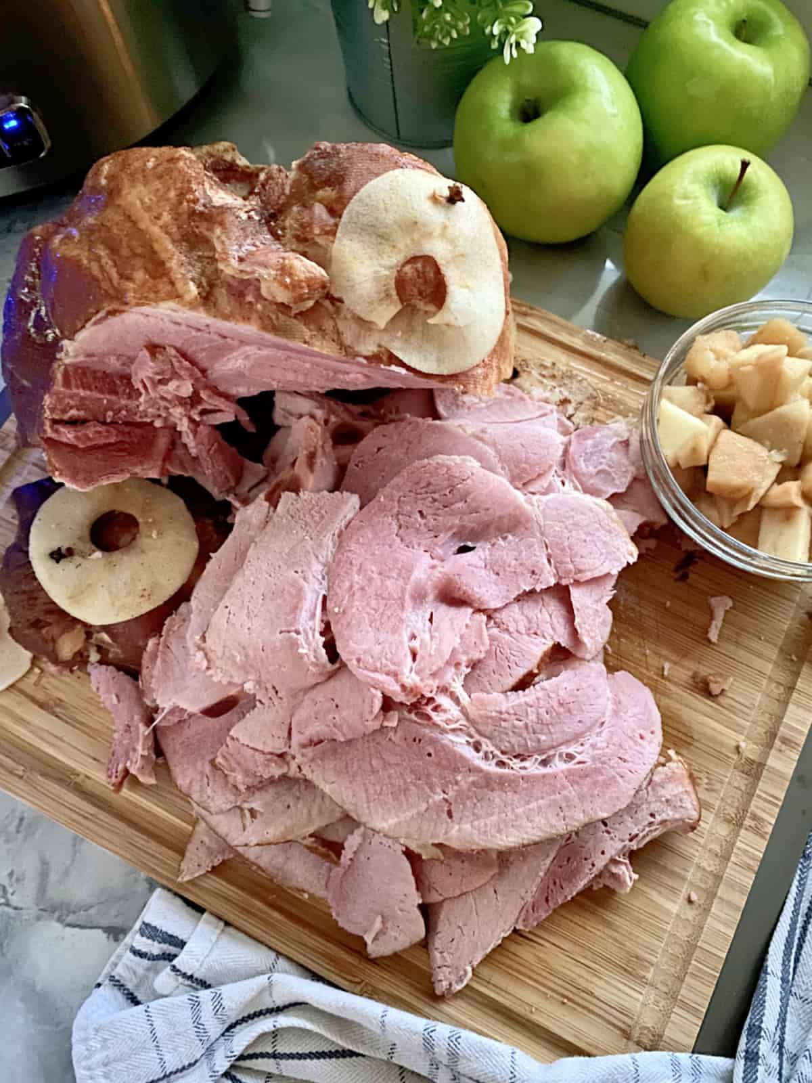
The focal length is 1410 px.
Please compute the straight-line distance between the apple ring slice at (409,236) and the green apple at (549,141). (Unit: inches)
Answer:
5.1 inches
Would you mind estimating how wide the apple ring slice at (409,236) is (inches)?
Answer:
3.0 inches
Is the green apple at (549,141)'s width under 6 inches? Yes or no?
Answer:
yes
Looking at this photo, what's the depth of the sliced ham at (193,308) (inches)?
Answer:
20.3 inches
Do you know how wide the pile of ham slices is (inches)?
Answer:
8.8 inches
